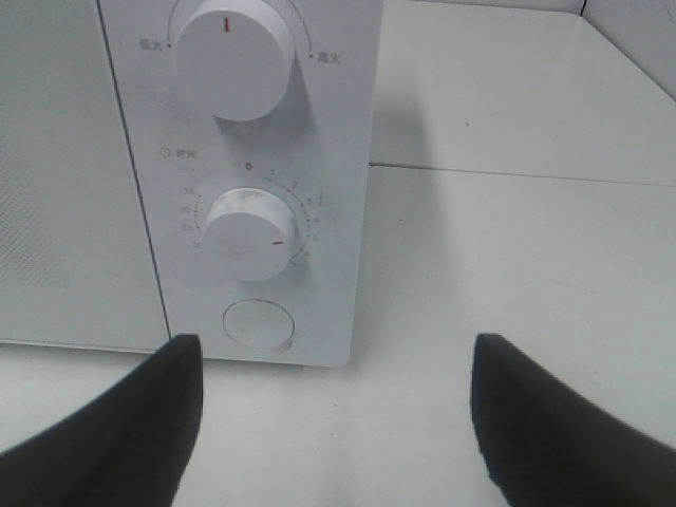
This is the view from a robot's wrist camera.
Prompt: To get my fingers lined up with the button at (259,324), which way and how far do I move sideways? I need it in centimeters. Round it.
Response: left 4 cm

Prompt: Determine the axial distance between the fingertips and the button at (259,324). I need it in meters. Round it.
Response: 0.13 m

